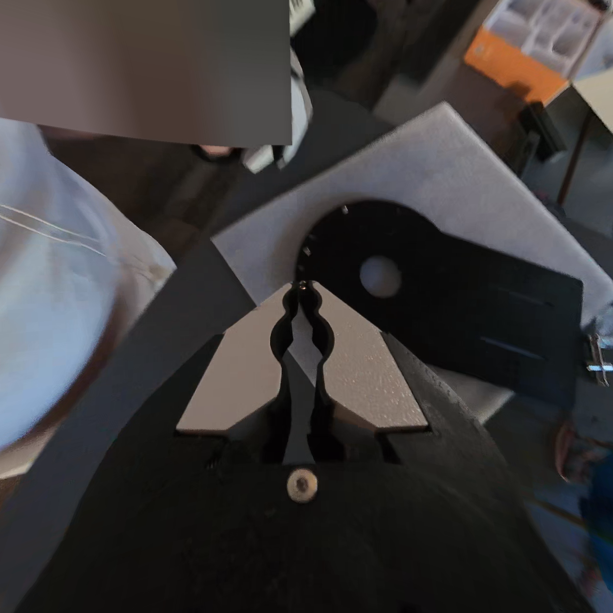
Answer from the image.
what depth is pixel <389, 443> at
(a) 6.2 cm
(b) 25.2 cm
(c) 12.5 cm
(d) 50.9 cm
a

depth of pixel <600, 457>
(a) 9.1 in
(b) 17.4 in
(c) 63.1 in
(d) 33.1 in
a

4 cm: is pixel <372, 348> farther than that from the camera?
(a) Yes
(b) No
a

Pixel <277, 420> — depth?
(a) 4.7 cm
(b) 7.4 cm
b

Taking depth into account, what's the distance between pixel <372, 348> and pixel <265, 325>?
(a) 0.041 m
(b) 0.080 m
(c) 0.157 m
a

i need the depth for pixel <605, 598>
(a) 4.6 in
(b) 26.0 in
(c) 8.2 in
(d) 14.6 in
c

